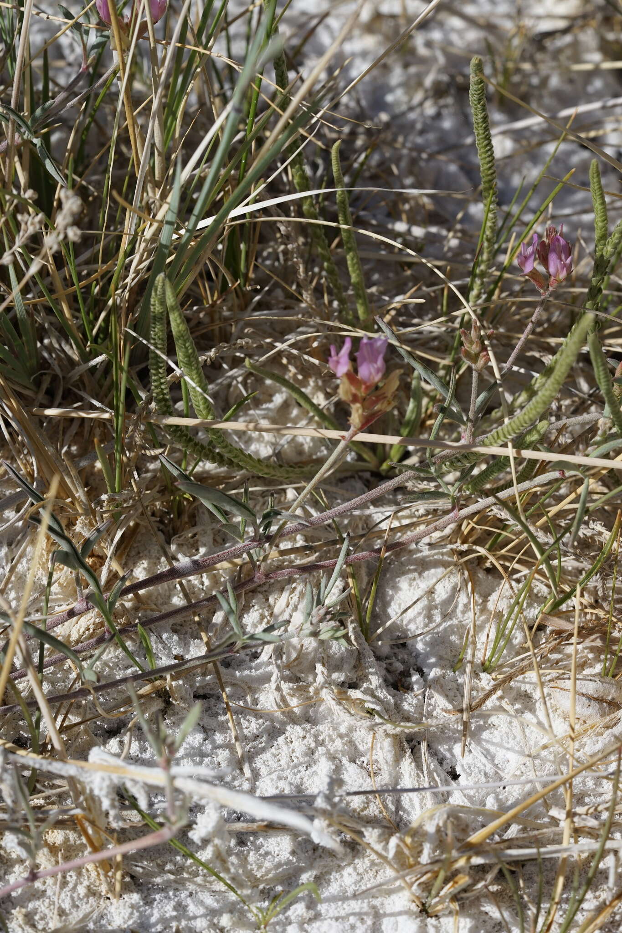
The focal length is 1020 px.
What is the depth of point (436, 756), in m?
0.258
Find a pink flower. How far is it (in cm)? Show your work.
Location: (547, 258)
Opposite edges: (541, 293), (553, 227)
Span in the image = √((553 - 541)² + (293 - 227)²) = 67 px
Actual span ≈ 1.6 cm
Depth = focal length × actual span / span in the image = 1020 × 1.6 / 67 = 24.4 cm
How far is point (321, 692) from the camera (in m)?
0.258
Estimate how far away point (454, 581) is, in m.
0.280
